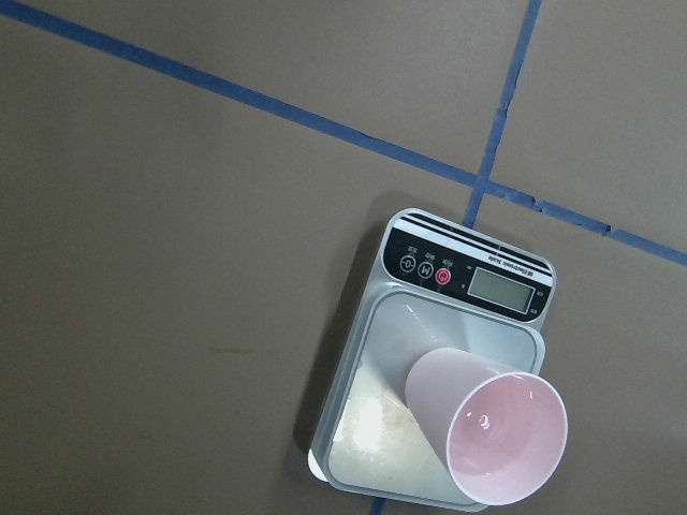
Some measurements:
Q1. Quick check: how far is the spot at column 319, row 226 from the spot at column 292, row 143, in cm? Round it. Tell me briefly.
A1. roughly 6 centimetres

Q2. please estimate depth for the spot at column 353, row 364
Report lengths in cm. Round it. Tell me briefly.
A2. The spot at column 353, row 364 sits about 34 centimetres away.

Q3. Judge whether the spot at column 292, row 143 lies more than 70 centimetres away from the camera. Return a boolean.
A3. False

